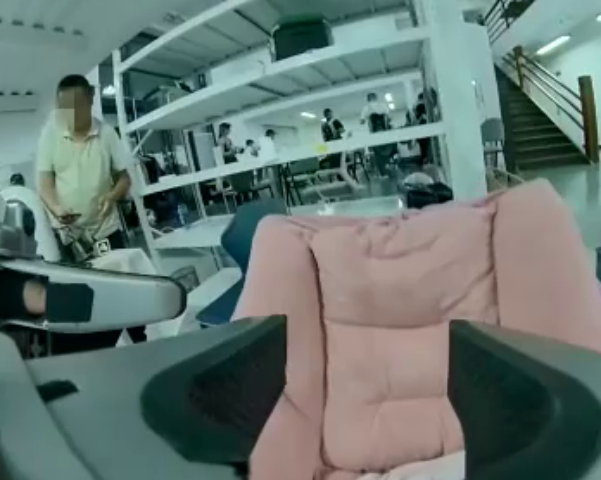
**Question:** Estimate the camera's range to point (360, 83). Reply in plain English.
**Answer:** The camera is 1.44m from point (360, 83).

**Question:** Estimate the camera's range to point (361, 211). Reply in plain English.
**Answer:** The camera is 1.37m from point (361, 211).

**Question:** Estimate the camera's range to point (303, 30). Reply in plain English.
**Answer:** The camera is 0.98m from point (303, 30).

**Question:** Estimate the camera's range to point (173, 49). Reply in plain English.
**Answer:** The camera is 1.36m from point (173, 49).

